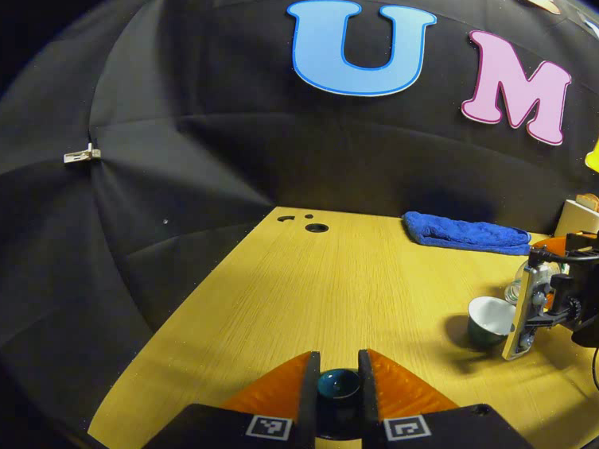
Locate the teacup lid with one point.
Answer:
(339, 389)

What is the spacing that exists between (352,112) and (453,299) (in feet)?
1.61

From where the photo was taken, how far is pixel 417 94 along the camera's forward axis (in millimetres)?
473

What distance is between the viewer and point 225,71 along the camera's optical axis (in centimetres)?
50.7

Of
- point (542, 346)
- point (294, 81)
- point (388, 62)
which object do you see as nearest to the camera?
point (542, 346)

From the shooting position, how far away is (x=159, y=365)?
222mm

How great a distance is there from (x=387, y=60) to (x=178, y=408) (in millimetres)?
737

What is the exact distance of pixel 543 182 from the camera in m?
0.49

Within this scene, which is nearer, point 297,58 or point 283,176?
point 297,58

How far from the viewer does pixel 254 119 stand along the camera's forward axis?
23.05 inches

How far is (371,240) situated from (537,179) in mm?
554

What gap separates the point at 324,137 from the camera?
23.25 inches

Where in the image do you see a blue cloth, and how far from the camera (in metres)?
(465, 233), 0.577 metres

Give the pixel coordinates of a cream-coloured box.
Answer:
[584,218]

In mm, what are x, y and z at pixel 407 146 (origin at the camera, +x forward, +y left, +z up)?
(560, -253, 219)

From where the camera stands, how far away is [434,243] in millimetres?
537

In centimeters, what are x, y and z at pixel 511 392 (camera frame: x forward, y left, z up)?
(14.5, -22.4, -21.2)

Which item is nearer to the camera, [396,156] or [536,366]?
[536,366]

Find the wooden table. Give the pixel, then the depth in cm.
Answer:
(317, 288), 39.8 cm

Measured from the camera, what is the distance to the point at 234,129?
608 millimetres

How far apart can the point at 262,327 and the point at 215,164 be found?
0.53 metres
